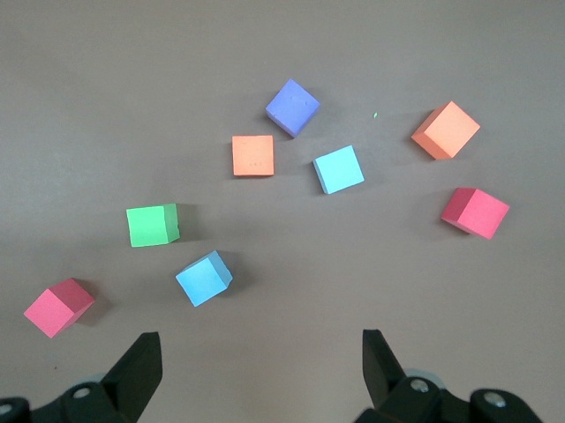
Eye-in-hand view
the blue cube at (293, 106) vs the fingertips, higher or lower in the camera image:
higher
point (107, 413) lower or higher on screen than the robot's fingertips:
lower
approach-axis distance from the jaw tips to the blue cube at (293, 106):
376mm
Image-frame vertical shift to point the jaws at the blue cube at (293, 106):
up
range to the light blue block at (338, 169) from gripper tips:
387mm
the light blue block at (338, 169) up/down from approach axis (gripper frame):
up: 84mm
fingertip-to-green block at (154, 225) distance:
415mm
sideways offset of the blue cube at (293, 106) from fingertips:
right: 28mm
